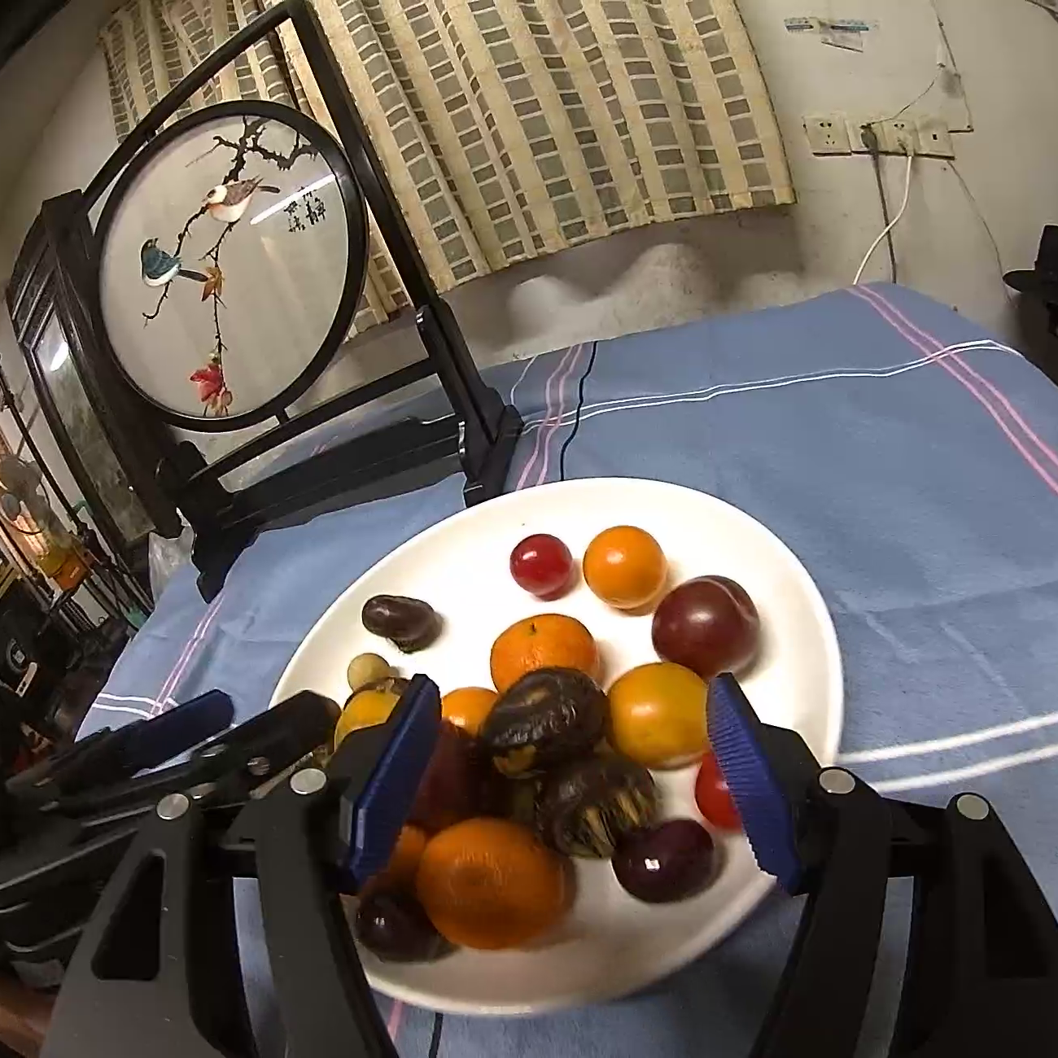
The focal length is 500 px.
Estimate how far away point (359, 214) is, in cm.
28.3
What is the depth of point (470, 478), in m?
0.343
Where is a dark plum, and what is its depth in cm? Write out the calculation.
Pixel: (705, 627)
Edges: (652, 641), (757, 613)
Apparent span = √((757 − 652)² + (641 − 613)²) = 109 px
Actual span ≈ 3.9 cm
Distance = focal length × actual span / apparent span = 500 × 3.9 / 109 = 17.9 cm
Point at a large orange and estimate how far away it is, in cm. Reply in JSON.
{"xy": [491, 884], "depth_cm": 11.8}
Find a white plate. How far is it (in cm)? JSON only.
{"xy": [801, 603], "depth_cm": 17.2}
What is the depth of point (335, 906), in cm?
4.9
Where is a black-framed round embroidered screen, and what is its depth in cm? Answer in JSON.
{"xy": [227, 269], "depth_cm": 28.5}
